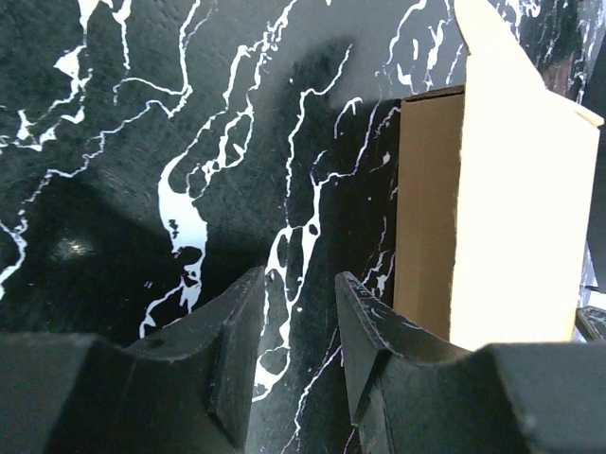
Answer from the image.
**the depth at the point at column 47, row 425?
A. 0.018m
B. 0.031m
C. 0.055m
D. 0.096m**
B

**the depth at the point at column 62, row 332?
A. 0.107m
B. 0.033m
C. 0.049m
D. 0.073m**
A

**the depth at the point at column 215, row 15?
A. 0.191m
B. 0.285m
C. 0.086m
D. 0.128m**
D

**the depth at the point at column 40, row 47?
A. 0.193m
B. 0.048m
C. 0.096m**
C

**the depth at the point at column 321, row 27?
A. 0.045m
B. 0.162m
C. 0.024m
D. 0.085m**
B

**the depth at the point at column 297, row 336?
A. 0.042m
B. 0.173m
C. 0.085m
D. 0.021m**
B

